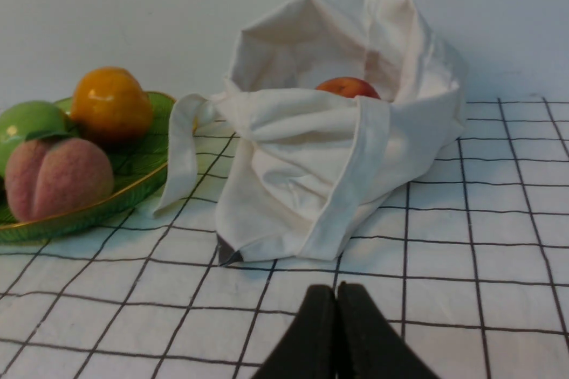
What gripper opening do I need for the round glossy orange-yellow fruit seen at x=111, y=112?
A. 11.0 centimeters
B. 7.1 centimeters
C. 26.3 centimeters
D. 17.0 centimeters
B.
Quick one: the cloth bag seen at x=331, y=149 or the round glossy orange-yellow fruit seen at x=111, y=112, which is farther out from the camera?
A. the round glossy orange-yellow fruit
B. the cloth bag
A.
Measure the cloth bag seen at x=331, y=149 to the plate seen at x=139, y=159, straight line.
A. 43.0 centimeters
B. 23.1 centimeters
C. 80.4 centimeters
B.
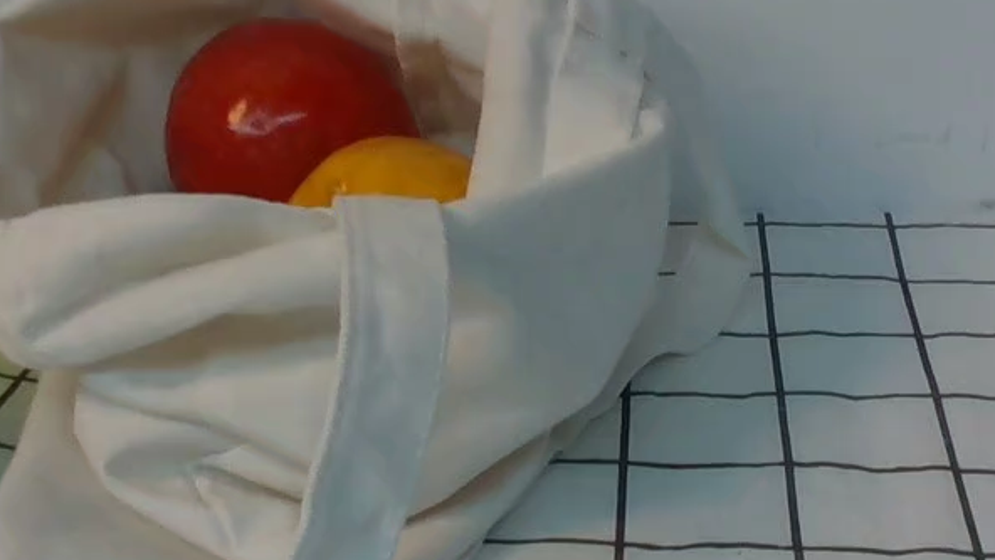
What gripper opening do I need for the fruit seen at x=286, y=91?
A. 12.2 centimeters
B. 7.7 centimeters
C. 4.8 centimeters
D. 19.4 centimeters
B.
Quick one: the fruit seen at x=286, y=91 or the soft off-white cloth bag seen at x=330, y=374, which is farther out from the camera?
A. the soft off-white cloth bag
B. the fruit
B.
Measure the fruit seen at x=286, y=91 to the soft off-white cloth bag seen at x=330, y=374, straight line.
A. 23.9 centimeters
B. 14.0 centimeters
B.
